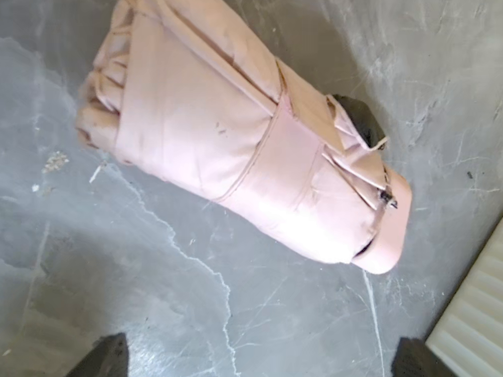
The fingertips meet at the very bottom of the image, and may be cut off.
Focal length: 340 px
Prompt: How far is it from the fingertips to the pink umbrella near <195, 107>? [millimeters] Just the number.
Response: 74

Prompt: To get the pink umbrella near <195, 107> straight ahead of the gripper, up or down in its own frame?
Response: up

